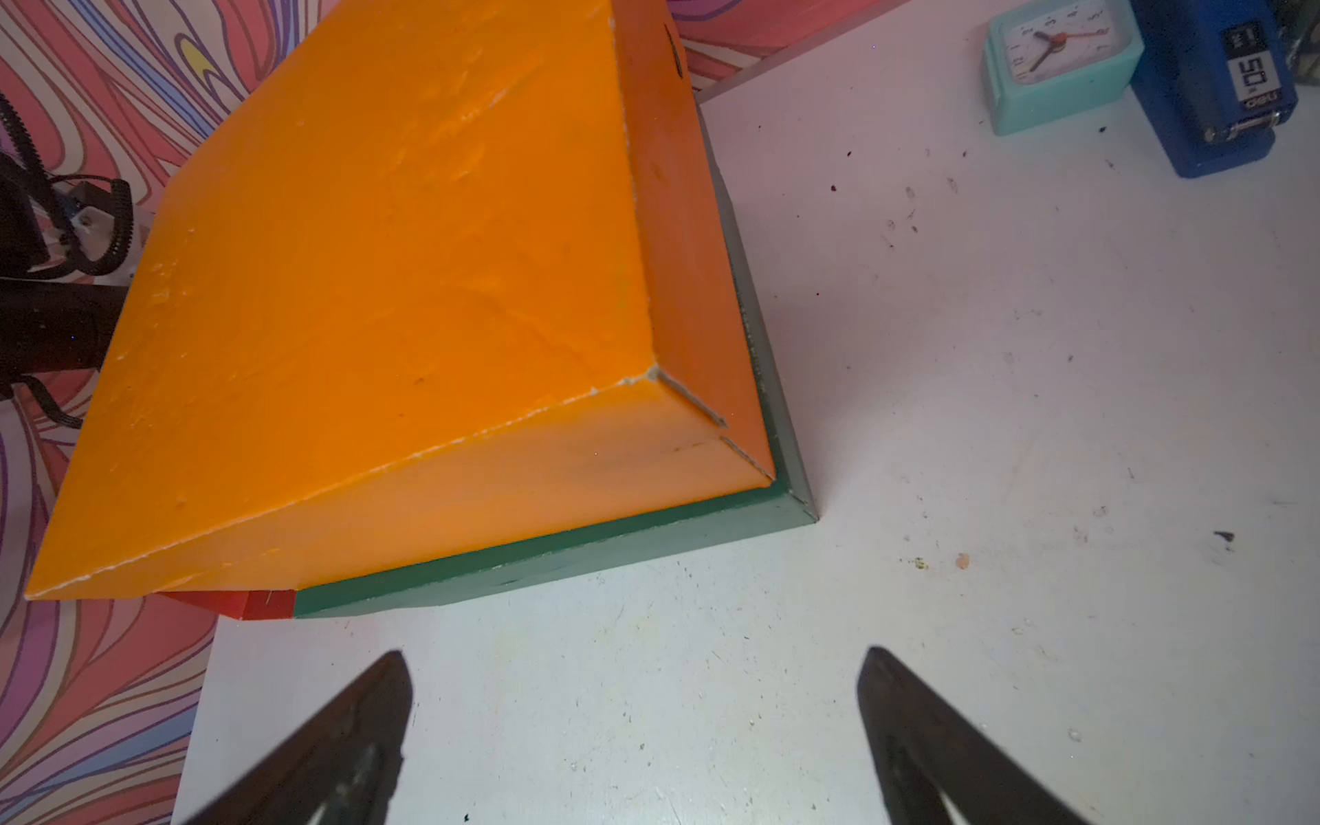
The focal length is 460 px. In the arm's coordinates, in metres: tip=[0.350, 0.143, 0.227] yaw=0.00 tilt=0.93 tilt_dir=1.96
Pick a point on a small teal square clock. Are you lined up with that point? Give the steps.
Small teal square clock: pixel (1061, 56)
Spot straight below the gripper: (805, 633)
Error right in the image ≈ 0.185 m
Error up in the image ≈ 0.296 m
Image right, in the arm's axes = (cos(yaw), sin(yaw)) = (cos(0.00), sin(0.00)) = (1.000, 0.000)
Image up, in the arm's axes = (-sin(yaw), cos(yaw)) = (0.000, 1.000)
Move = error right × image right + error up × image up = 0.185 × (1.000, 0.000) + 0.296 × (0.000, 1.000) = (0.185, 0.296) m
Goal = tip + move = (0.350, 0.143) + (0.185, 0.296) = (0.535, 0.439) m
Length of the move = √(0.185² + 0.296²) = 0.349 m
Lined up (within 0.02 m)? 0.349 ≥ 0.02, so no
